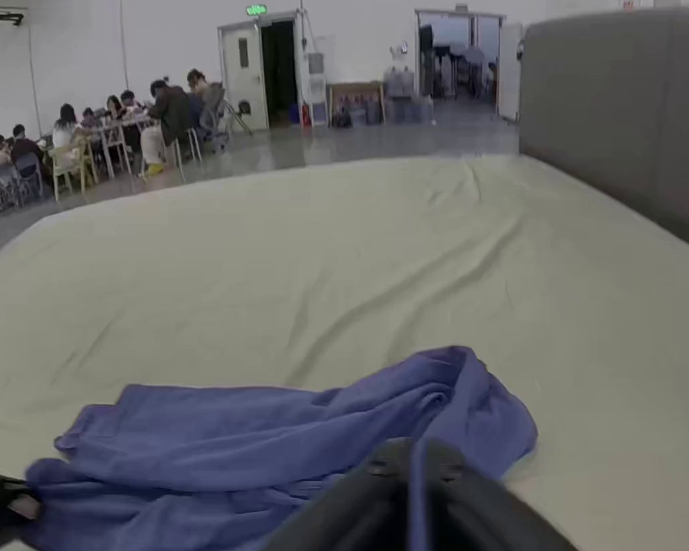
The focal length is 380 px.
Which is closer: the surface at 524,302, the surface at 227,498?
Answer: The surface at 227,498
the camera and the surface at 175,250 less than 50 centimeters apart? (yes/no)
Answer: No
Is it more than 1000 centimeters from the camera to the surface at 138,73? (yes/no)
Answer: No
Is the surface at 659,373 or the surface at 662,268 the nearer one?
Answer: The surface at 659,373
